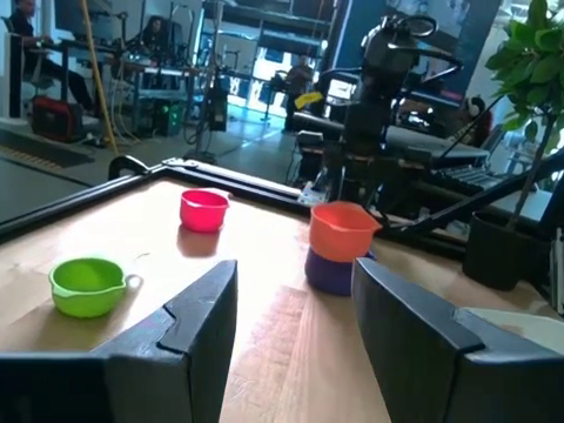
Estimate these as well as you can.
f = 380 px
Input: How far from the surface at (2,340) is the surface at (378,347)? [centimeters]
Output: Roughly 33.0 cm in a straight line.
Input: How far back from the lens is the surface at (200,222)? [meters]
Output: Roughly 0.572 m from the viewpoint.
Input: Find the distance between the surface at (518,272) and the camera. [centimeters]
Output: I'd estimate 64.3 cm.
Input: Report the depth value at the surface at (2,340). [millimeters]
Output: It's 292 mm away.
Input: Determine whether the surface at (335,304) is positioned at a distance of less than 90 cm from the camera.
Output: Yes.
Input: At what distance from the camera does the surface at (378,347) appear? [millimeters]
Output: About 88 mm from the camera.
